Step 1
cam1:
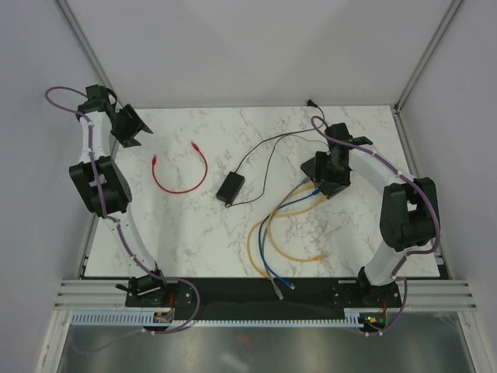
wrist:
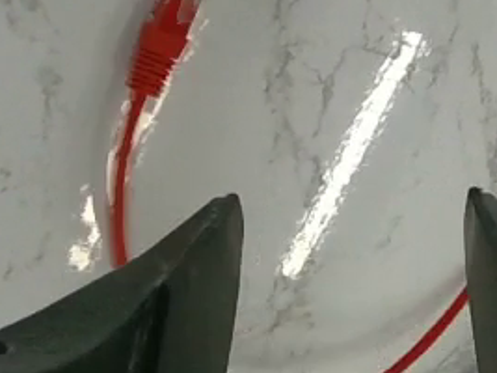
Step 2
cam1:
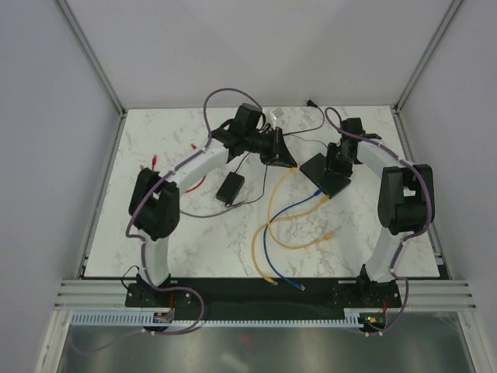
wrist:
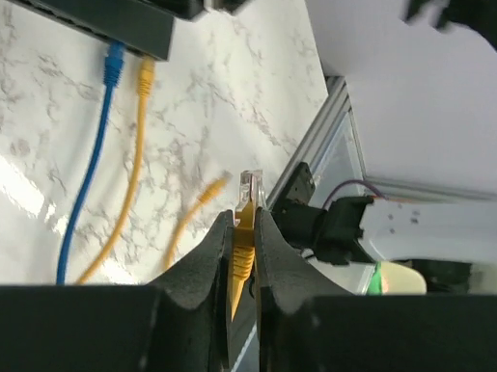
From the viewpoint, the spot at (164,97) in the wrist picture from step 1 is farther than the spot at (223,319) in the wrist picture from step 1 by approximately 5 inches.
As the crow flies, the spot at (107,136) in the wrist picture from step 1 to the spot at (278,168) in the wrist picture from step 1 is 3 inches.
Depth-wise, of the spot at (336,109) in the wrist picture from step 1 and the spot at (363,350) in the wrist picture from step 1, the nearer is the spot at (336,109) in the wrist picture from step 1.
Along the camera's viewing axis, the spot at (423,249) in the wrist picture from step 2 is 16 inches out.
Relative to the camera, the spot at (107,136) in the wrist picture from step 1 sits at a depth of 10 inches.
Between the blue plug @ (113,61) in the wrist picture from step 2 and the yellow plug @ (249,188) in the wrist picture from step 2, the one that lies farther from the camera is the blue plug.
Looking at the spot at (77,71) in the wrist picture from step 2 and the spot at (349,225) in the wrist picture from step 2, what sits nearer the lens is the spot at (77,71) in the wrist picture from step 2.
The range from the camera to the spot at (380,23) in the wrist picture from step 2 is 23 inches.
